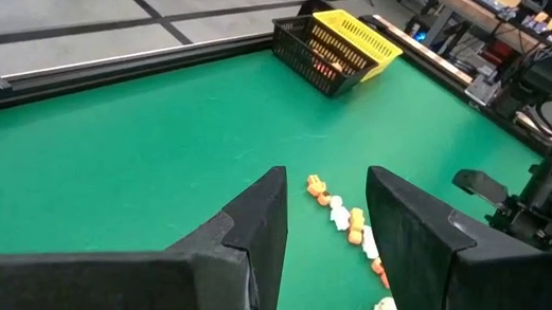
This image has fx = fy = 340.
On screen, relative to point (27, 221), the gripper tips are higher.
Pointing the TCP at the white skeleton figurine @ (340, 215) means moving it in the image down.
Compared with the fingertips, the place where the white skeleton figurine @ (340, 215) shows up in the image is lower.
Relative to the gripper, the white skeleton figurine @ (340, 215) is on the right.
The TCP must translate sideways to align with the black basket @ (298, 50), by 0.008 m left.
